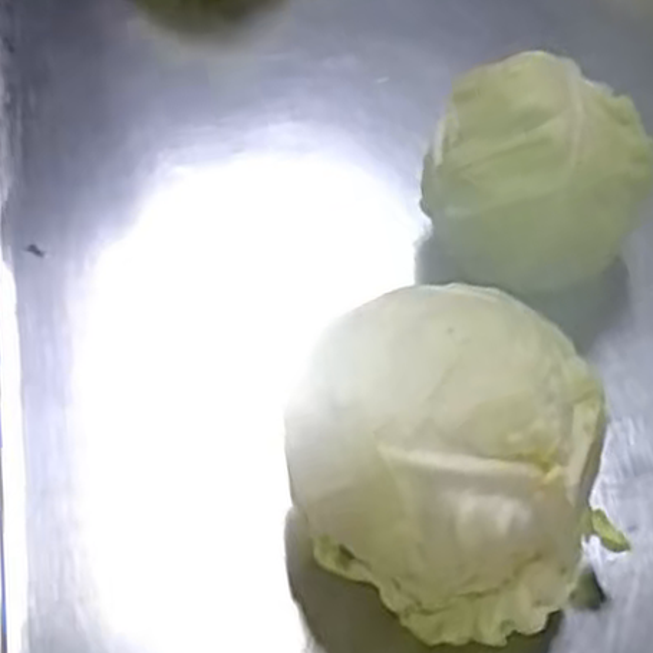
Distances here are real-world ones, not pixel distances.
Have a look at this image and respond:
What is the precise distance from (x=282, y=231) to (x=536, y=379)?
0.234 m

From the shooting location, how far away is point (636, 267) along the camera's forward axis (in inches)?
21.44

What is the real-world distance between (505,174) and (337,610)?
0.676ft

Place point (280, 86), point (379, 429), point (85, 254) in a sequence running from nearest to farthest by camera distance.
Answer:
point (379, 429)
point (85, 254)
point (280, 86)

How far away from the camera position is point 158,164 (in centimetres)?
56.9

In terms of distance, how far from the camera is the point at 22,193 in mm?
570

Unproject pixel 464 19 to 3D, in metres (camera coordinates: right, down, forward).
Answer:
(0.089, -0.197, 0.636)

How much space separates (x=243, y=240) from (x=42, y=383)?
131 mm

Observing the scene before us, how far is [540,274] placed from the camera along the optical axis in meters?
0.484

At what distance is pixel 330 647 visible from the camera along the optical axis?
1.569ft

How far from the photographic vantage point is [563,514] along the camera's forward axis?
387mm

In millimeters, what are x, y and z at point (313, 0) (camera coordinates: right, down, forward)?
(-9, -208, 636)

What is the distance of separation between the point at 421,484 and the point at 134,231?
0.252m

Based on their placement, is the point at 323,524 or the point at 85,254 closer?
the point at 323,524

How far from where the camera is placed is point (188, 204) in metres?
0.565

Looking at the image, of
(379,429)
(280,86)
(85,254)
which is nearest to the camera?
(379,429)

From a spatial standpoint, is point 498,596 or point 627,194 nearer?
point 498,596

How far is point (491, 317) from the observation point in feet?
1.255

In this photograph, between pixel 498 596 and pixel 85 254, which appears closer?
pixel 498 596

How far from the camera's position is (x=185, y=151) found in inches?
22.65

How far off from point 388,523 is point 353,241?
0.746 ft

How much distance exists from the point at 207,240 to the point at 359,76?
5.75 inches

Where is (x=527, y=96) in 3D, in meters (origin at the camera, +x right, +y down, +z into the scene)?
(0.093, -0.105, 0.459)
